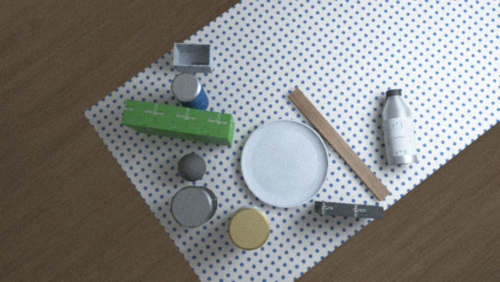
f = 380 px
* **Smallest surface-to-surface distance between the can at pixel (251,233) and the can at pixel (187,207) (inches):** 1.4
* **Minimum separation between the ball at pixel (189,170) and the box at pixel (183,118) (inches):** 1.1
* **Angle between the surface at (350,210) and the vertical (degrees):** 90
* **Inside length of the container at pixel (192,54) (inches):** 2.8
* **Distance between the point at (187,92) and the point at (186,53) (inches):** 7.1
